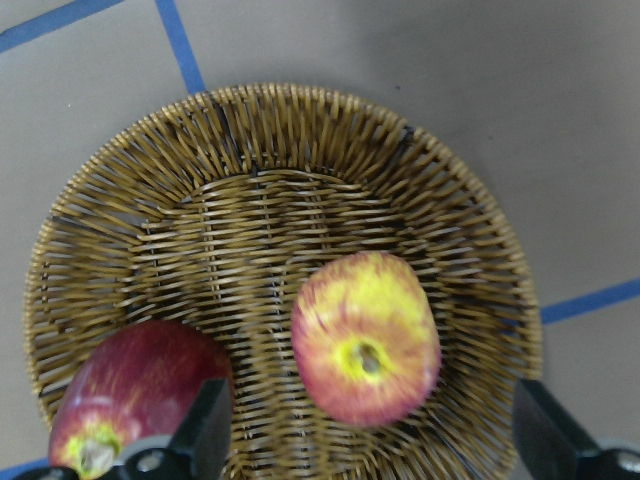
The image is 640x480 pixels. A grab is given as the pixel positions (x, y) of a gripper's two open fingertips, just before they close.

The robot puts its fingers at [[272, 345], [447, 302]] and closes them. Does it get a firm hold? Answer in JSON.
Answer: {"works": true}

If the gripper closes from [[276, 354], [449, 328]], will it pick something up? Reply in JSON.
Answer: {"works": true}

